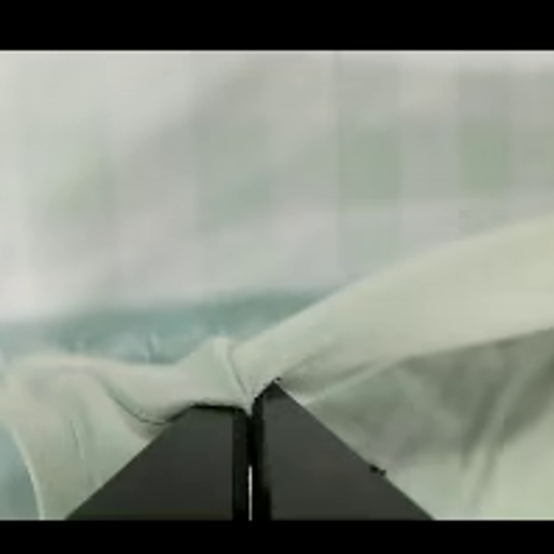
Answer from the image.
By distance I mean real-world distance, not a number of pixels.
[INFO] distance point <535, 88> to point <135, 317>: 10.8in.
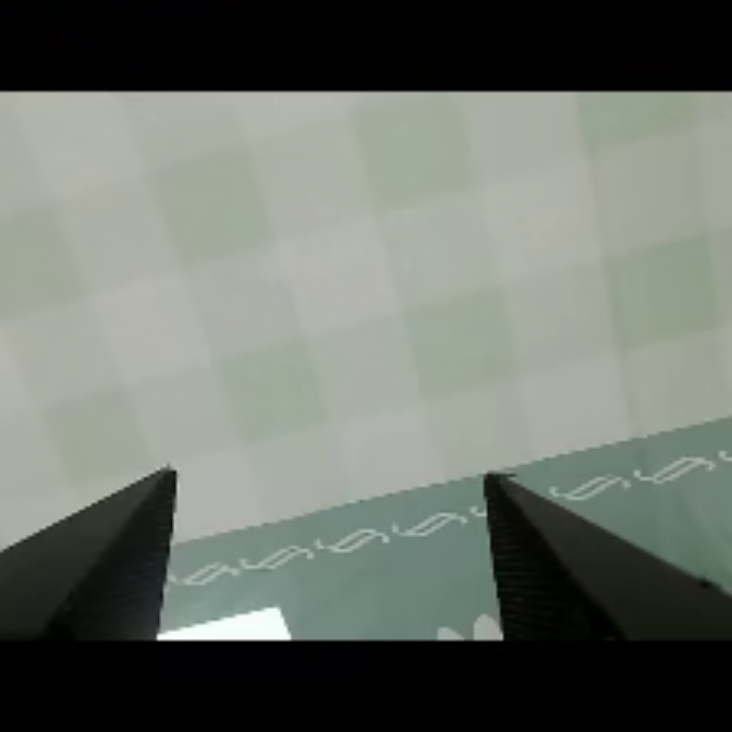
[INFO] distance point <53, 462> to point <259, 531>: 3.7in.
